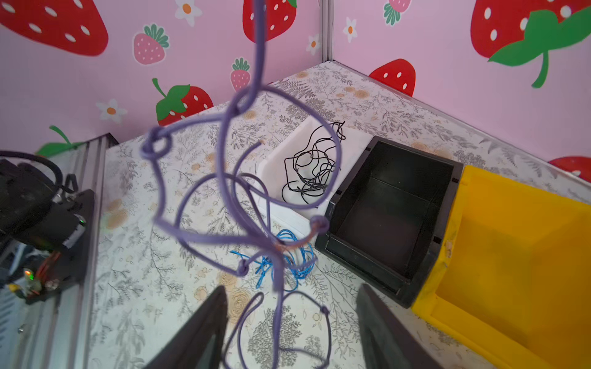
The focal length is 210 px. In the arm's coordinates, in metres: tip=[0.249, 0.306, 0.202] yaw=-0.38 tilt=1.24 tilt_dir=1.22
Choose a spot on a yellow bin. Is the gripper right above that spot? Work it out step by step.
Yellow bin: pixel (505, 294)
Where the gripper would land: (304, 353)
Error right in the image ≈ 0.237 m
Error up in the image ≈ 0.045 m
Image right, in the arm's axes = (cos(yaw), sin(yaw)) = (cos(-0.38), sin(-0.38)) = (0.929, -0.371)
Image up, in the arm's axes = (-sin(yaw), cos(yaw)) = (0.371, 0.929)
Move = error right × image right + error up × image up = 0.237 × (0.929, -0.371) + 0.045 × (0.371, 0.929) = (0.237, -0.046) m
New position = tip + move = (0.249, 0.306) + (0.237, -0.046) = (0.486, 0.260) m
Length of the move = √(0.237² + (-0.046)²) = 0.241 m
Lined up (within 0.02 m)? 0.241 ≥ 0.02, so no
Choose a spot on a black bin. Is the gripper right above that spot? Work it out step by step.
Black bin: pixel (388, 208)
Where the gripper would land: (304, 353)
Error right in the image ≈ 0.143 m
Error up in the image ≈ 0.167 m
Image right, in the arm's axes = (cos(yaw), sin(yaw)) = (cos(-0.38), sin(-0.38)) = (0.929, -0.371)
Image up, in the arm's axes = (-sin(yaw), cos(yaw)) = (0.371, 0.929)
Move = error right × image right + error up × image up = 0.143 × (0.929, -0.371) + 0.167 × (0.371, 0.929) = (0.195, 0.102) m
New position = tip + move = (0.249, 0.306) + (0.195, 0.102) = (0.444, 0.408) m
Length of the move = √(0.195² + 0.102²) = 0.220 m
Lined up (within 0.02 m)? 0.220 ≥ 0.02, so no
